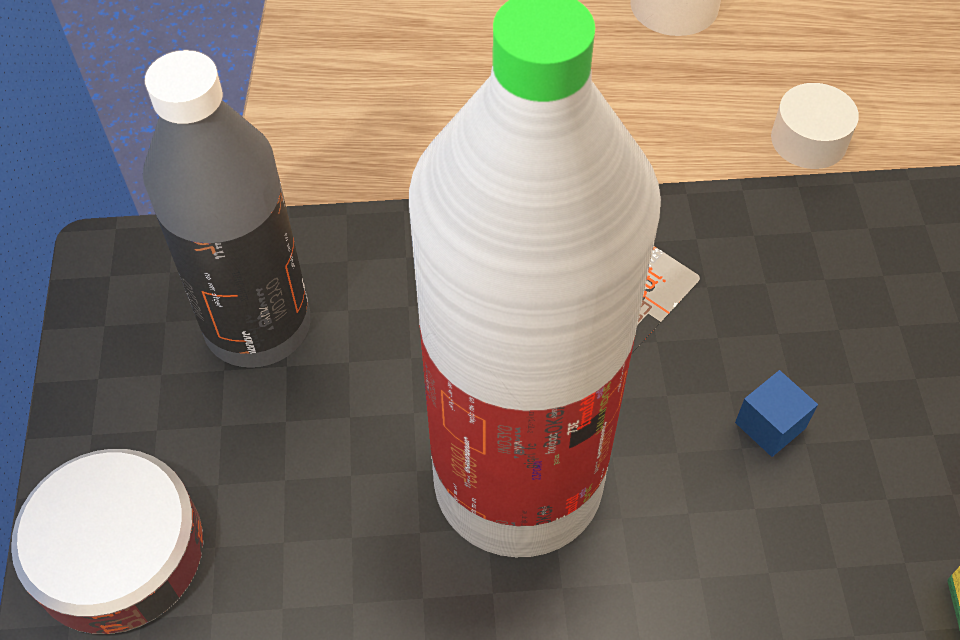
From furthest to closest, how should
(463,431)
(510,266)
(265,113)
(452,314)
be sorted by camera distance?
(265,113) > (463,431) > (452,314) > (510,266)

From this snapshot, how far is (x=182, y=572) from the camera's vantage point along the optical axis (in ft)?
1.819

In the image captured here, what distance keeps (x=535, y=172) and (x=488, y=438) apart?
14.9 centimetres

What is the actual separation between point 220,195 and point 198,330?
0.493ft

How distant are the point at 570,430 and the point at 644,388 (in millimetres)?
169

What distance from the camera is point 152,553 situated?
54.5cm

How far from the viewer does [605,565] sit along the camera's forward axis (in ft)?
1.894

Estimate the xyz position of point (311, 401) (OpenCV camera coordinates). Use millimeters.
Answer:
(-91, 44, 628)

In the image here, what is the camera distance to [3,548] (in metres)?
0.933

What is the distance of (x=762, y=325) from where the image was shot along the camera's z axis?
2.141 ft

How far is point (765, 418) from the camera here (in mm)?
591

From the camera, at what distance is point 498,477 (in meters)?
0.504

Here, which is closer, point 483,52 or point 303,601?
point 303,601

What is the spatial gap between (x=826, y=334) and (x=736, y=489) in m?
0.112

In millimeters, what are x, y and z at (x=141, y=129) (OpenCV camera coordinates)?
(-552, -311, 1898)

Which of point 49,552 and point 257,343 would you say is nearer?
point 49,552

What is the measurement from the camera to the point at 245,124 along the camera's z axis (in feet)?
1.734
